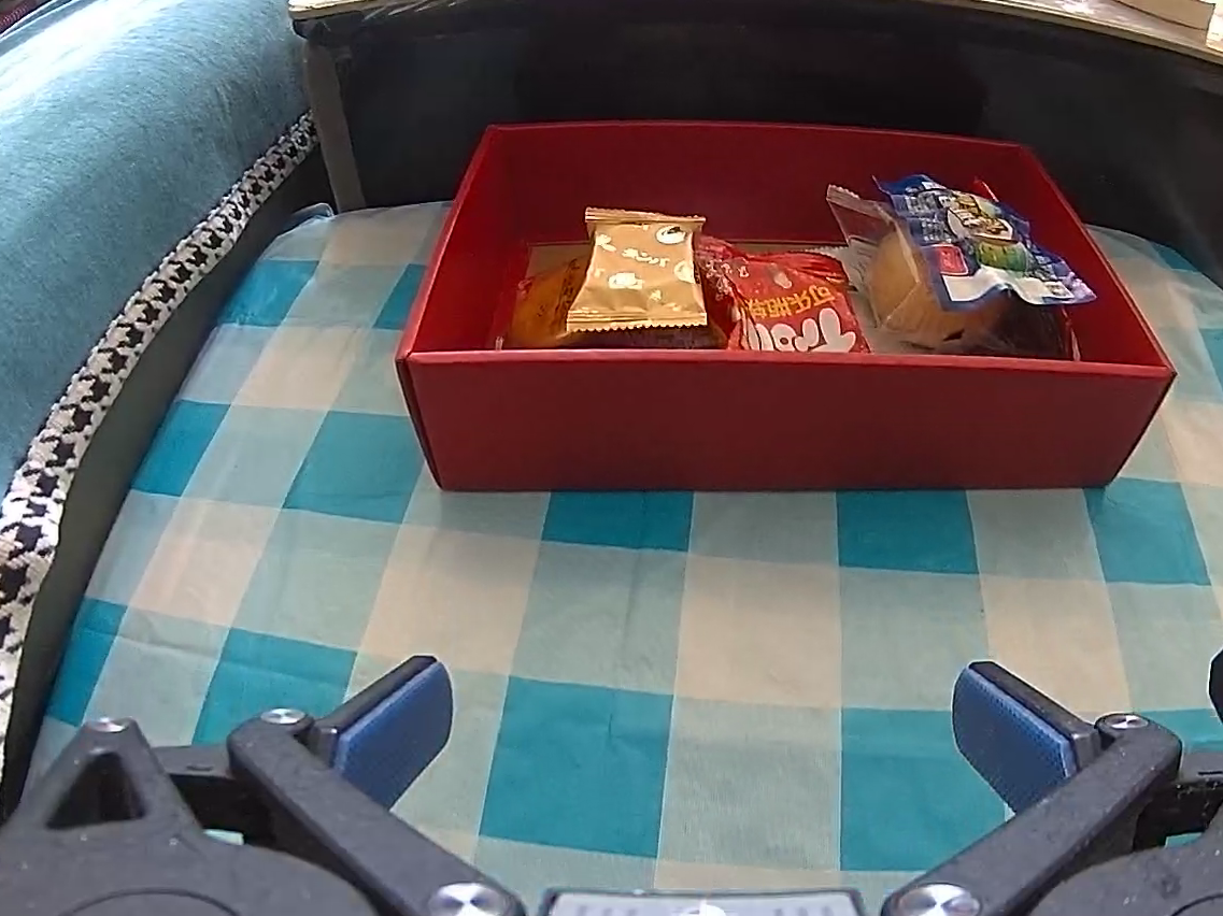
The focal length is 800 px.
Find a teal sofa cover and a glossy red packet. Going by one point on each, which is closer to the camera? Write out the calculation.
Teal sofa cover: at (50, 189), depth ≈ 23.3 cm
Glossy red packet: at (798, 318), depth ≈ 31.2 cm
Depths: 23.3 < 31.2
Answer: teal sofa cover
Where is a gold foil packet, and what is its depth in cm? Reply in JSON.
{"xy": [634, 273], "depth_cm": 29.8}
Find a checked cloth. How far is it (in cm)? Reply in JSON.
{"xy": [749, 587], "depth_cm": 28.3}
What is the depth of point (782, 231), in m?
0.411
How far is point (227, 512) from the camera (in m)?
0.290
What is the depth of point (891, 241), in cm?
31.4
